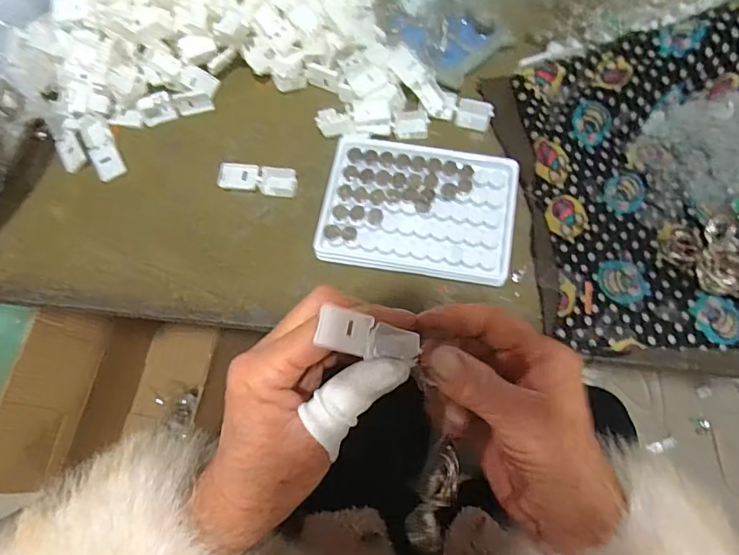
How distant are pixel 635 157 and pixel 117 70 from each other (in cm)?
39.4

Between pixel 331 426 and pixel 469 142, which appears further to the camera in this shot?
pixel 469 142

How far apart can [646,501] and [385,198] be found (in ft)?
0.77

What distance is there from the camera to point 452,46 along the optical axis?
1.306ft

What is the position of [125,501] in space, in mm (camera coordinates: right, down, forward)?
(-117, 107, 237)

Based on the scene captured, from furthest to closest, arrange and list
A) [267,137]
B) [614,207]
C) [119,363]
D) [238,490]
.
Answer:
1. [119,363]
2. [267,137]
3. [614,207]
4. [238,490]

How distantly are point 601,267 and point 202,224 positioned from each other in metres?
0.28

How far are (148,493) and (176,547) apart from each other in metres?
0.03

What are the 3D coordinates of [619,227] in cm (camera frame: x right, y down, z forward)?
(17.8, -3.6, 34.7)

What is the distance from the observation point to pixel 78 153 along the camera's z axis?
0.38 m

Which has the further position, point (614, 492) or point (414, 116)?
point (414, 116)

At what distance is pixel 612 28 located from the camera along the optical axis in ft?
1.27

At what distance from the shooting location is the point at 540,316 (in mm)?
327

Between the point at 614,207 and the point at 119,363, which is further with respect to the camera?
the point at 119,363

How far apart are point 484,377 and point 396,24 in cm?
30.8

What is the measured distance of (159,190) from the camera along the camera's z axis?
0.37 meters

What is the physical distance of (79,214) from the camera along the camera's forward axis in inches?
14.40

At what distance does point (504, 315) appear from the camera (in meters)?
0.26

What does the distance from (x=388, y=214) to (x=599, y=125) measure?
0.17 metres

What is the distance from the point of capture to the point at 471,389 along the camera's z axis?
23.3cm

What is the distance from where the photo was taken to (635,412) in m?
0.99

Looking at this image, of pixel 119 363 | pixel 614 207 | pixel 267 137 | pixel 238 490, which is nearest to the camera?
pixel 238 490

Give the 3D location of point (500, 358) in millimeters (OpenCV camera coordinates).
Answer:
(72, 44, 267)
